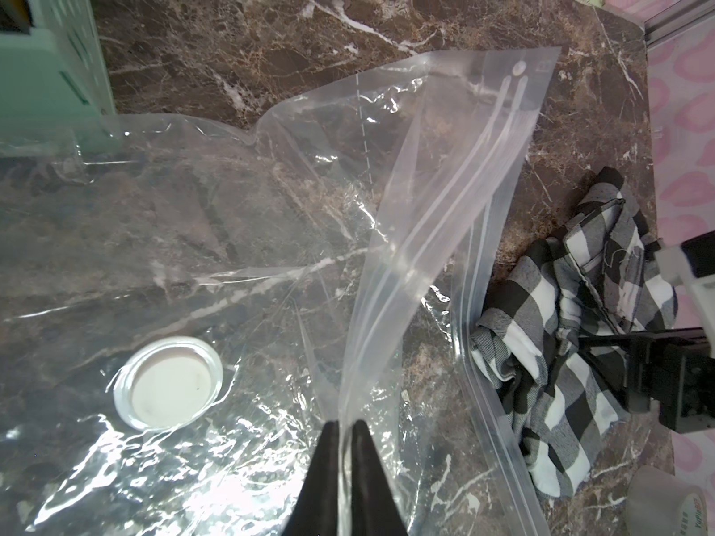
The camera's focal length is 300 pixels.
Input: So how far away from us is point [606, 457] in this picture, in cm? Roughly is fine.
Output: 40 centimeters.
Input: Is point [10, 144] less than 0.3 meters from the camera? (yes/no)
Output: Yes.
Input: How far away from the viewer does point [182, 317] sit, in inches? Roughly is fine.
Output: 7 inches.
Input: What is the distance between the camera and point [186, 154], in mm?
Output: 193 millimeters.
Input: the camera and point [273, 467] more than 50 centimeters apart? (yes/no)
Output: No.
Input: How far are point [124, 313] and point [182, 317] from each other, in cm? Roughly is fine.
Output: 3 centimeters.
